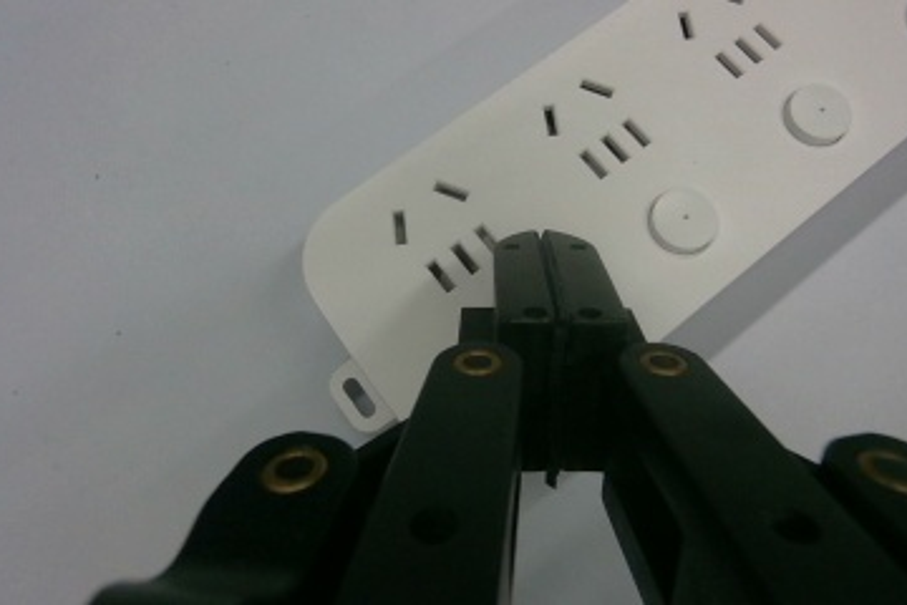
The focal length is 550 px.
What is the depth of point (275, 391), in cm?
14.2
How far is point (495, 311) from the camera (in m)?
0.088
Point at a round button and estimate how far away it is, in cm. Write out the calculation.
Location: (684, 225)
Endpoints: (651, 221), (716, 221)
Apparent span = 716 - 651 = 65 px
Actual span ≈ 1.4 cm
Depth = focal length * actual span / apparent span = 550 * 1.4 / 65 = 11.8 cm
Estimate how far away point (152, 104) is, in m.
0.164
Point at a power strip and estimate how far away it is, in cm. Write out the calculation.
Location: (691, 127)
Endpoints: (575, 41), (736, 276)
Apparent span = sqrt((736 - 575)^2 + (276 - 41)^2) = 285 px
Actual span ≈ 6.7 cm
Depth = focal length * actual span / apparent span = 550 * 6.7 / 285 = 12.9 cm
